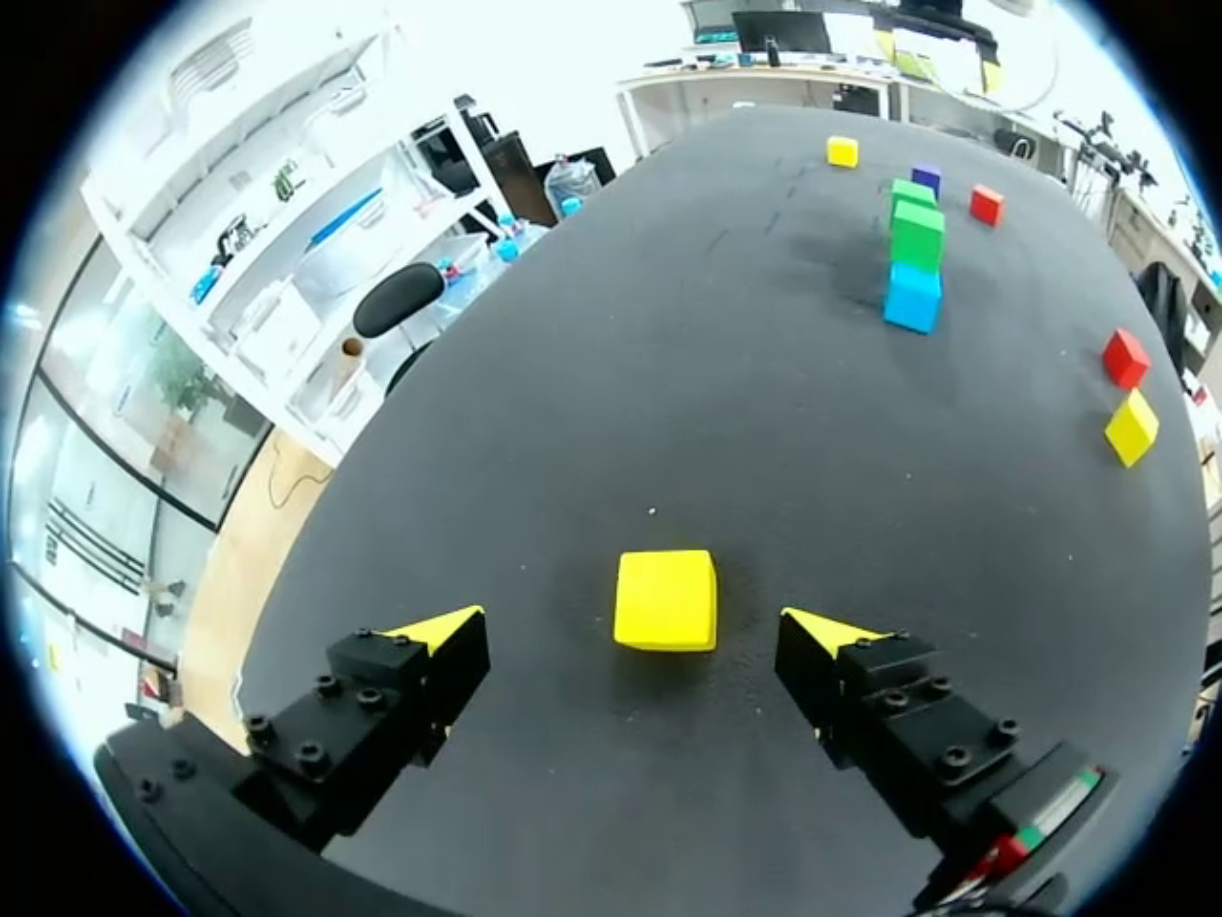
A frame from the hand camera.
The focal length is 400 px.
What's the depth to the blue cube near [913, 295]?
Approx. 6.4 in

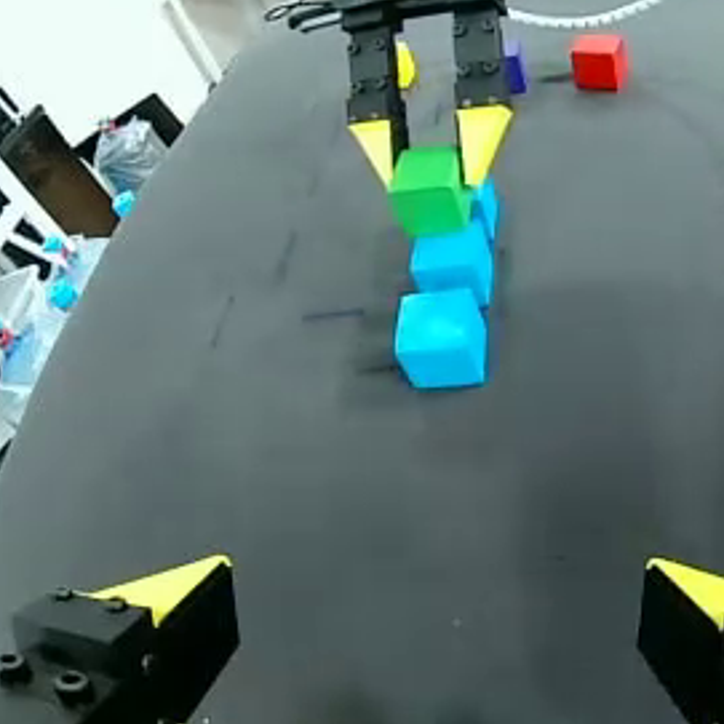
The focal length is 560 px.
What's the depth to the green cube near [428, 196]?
Approx. 9.3 in

